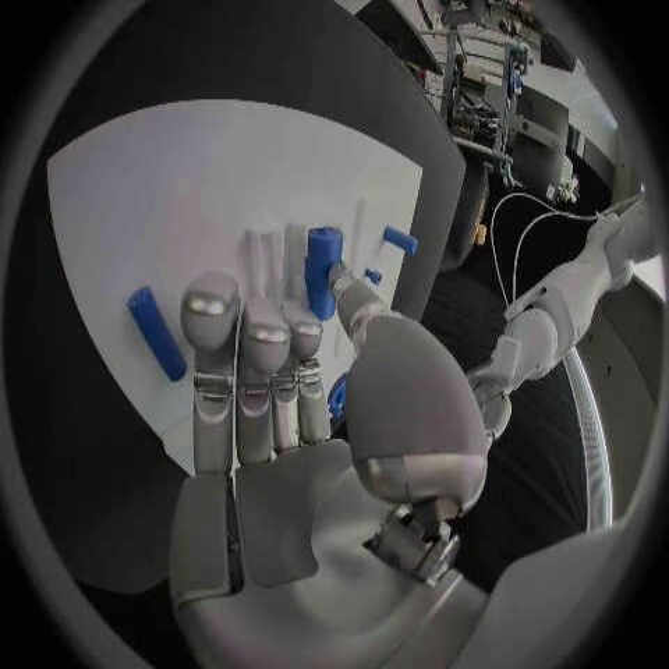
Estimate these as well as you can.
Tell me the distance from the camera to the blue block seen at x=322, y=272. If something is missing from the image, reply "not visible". 13.0 cm.
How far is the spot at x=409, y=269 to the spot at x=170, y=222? 39.1 cm.
